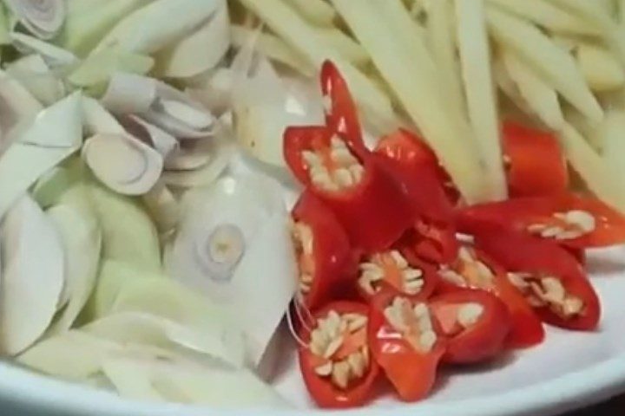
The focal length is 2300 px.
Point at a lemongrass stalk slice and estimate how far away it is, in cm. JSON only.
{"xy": [238, 253], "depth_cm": 40.9}
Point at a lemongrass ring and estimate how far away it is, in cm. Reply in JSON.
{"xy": [122, 163], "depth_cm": 40.9}
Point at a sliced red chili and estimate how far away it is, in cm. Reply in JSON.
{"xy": [542, 276], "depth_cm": 40.9}
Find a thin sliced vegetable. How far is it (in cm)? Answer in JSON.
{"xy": [480, 89], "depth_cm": 44.0}
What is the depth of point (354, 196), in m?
0.408
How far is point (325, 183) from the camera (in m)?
0.415
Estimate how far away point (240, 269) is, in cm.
40.6
